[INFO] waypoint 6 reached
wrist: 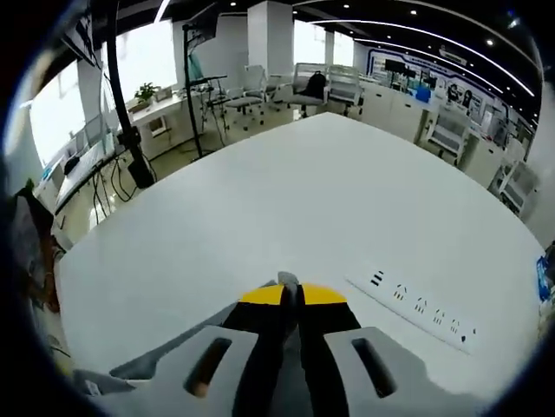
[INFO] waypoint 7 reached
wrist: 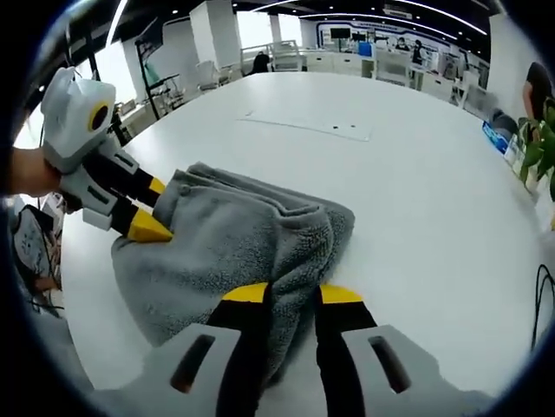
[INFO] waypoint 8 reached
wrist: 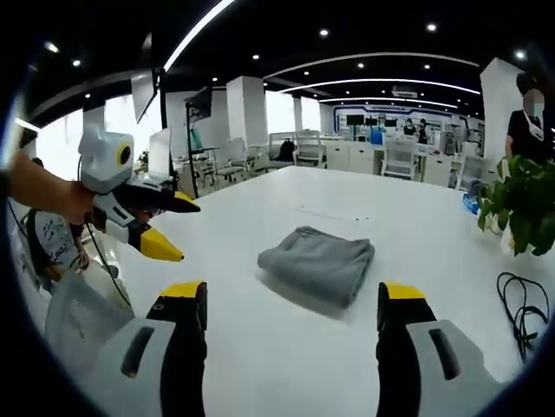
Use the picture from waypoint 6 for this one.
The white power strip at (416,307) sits 0.18 metres from the camera.
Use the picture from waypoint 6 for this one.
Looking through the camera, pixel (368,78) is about 3.97 metres away.
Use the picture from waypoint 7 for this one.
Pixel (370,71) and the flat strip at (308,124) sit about 2.52 metres from each other.
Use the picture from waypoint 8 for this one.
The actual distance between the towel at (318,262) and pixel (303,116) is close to 6.33 metres.
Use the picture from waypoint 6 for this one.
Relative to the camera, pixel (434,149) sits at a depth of 1.93 metres.
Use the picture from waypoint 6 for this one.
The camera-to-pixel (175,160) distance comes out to 2.04 metres.
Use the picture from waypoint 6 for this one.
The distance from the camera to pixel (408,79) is 3.44 metres.
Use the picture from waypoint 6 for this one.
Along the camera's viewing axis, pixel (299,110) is 3.17 metres out.
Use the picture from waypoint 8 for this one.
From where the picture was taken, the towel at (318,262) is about 0.31 metres away.
